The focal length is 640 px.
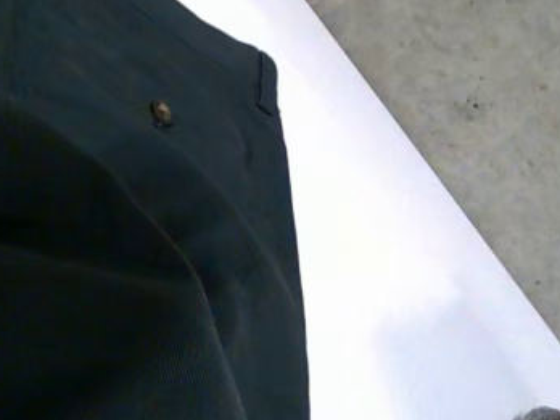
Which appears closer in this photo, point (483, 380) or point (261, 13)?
point (483, 380)

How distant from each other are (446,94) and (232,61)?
35.6cm

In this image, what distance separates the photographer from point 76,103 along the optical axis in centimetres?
27.6

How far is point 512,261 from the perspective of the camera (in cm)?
69.5

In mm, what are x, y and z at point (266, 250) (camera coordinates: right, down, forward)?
(-7, 20, 326)

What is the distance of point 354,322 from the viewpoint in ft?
1.249

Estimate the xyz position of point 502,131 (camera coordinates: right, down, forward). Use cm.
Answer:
(23.1, -8.3, 67.5)

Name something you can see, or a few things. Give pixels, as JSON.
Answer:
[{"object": "shorts", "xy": [76, 275]}]

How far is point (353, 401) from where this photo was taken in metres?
0.335

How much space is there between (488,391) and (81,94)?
34.9 cm

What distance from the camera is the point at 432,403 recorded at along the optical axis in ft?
1.298

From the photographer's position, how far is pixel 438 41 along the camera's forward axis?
27.04 inches

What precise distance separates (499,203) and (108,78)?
0.499 metres

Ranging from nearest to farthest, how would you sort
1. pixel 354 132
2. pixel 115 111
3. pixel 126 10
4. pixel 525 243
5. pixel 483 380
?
pixel 115 111 < pixel 126 10 < pixel 483 380 < pixel 354 132 < pixel 525 243

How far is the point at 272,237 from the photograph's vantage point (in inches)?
13.67

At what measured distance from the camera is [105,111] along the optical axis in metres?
0.286

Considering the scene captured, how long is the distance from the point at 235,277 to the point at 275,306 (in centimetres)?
3.1

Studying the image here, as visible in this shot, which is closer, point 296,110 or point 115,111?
point 115,111
